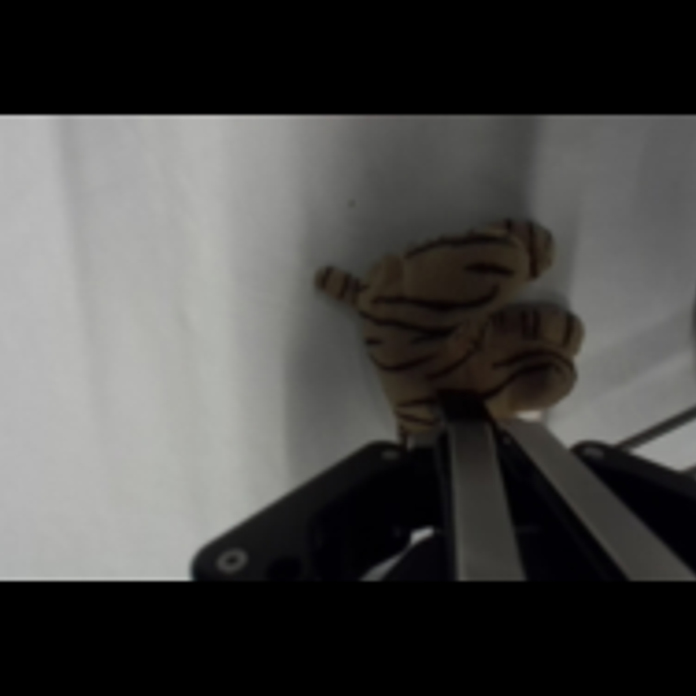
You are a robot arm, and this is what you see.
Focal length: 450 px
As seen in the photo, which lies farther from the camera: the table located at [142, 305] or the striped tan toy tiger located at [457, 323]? The table
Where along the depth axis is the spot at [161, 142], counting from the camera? Approximately 20.8 cm
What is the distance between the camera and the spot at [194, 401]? Approximately 23.7 cm
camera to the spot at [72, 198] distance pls Approximately 21.6 cm
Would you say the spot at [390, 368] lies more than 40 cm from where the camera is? No
